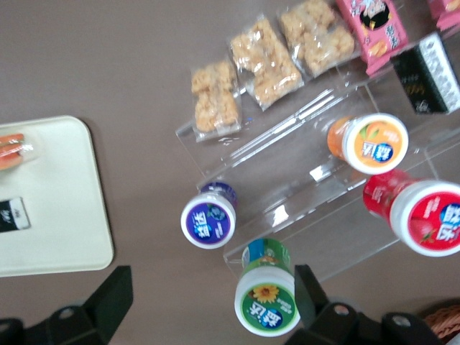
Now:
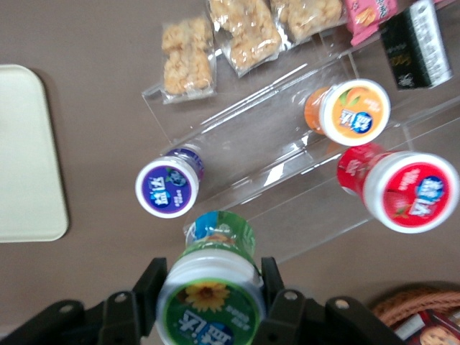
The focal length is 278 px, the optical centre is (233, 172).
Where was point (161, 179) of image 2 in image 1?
[203, 214]
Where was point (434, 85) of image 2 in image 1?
[450, 111]
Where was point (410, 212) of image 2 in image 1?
[435, 237]
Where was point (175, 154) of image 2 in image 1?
[211, 188]
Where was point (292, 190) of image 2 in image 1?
[321, 211]
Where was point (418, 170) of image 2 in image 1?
[439, 199]
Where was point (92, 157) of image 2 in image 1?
[133, 191]
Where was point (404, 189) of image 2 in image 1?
[427, 216]
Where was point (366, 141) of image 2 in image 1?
[389, 169]
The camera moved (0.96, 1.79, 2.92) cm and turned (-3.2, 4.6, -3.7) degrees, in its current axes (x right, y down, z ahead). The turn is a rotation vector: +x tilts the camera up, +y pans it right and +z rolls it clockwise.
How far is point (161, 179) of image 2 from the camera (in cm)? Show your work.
Same point in image 1: (203, 214)
Lens distortion: small
With the camera's turn undone = (203, 214) rotated by (3.2, -4.6, 3.7) degrees = (178, 196)
Disparity in x = 178 - 161 = 17 px
Pixels from centre = 178 - 233 = -55 px
Depth = (focal length * move right - pixels from centre * move ahead) / disparity = (278 * 0.96 - (-55) * 2.92) / 17 = (266.88 - (-160.6)) / 17 = 427.48 / 17 = 25.1 cm
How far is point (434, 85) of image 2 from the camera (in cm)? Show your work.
Same point in image 1: (450, 111)
Lens distortion: small
With the camera's turn undone = (450, 111) rotated by (3.2, -4.6, 3.7) degrees = (422, 111)
Disparity in y = 111 - 85 = 26 px
Pixels from centre = 111 - 172 = -61 px
Depth = (focal length * move down - pixels from centre * move ahead) / disparity = (278 * 1.79 - (-61) * 2.92) / 26 = (497.62 - (-178.12)) / 26 = 675.74 / 26 = 26.0 cm
